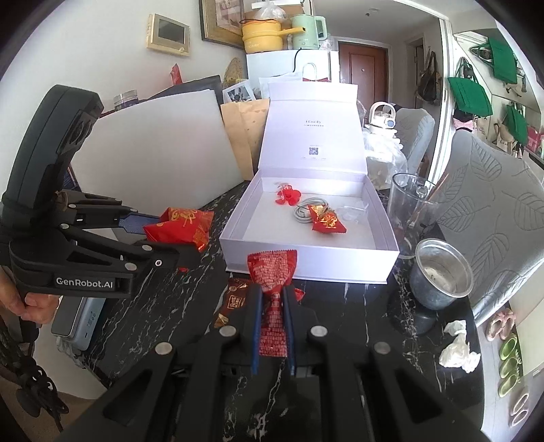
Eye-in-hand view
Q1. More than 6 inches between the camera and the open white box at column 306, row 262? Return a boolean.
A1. true

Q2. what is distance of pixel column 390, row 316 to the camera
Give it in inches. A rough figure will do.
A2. 8 inches

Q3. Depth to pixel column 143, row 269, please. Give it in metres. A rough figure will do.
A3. 0.10 metres

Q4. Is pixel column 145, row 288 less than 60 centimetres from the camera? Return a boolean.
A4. true

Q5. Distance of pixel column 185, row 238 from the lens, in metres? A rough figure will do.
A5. 0.15 metres

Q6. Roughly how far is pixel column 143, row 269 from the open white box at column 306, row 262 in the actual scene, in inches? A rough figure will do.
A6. 7 inches

